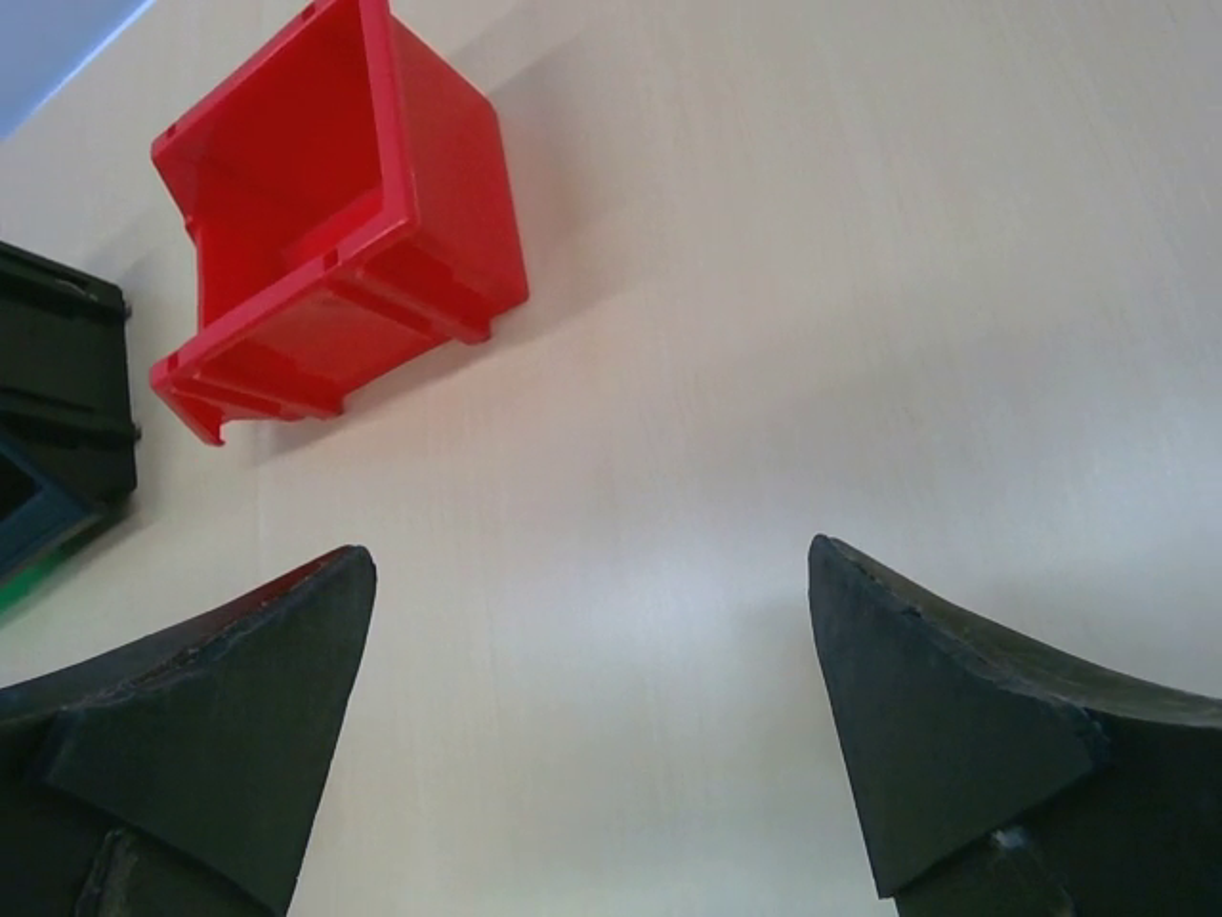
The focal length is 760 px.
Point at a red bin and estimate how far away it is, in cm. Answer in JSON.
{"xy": [337, 180], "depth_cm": 35.4}
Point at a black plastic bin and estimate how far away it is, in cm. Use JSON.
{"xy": [65, 400], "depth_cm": 40.5}
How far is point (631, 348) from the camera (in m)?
0.28
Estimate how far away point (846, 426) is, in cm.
23.1
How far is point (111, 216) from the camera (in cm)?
50.7
